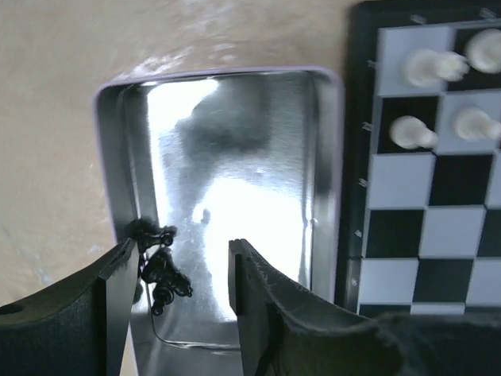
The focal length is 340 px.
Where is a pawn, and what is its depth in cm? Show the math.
Position in the image: (474, 125)
Edges: (480, 109), (480, 139)
Apparent size = 139 - 109 = 30 px
Real size ≈ 1.5 cm
Depth = focal length × real size / apparent size = 340 × 1.5 / 30 = 17.0 cm
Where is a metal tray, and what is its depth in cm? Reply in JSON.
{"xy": [221, 139], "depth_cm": 20.7}
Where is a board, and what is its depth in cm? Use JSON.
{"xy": [437, 246], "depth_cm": 19.9}
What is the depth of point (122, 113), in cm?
20.5
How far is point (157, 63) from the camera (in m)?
0.200
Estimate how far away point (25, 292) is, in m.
0.259
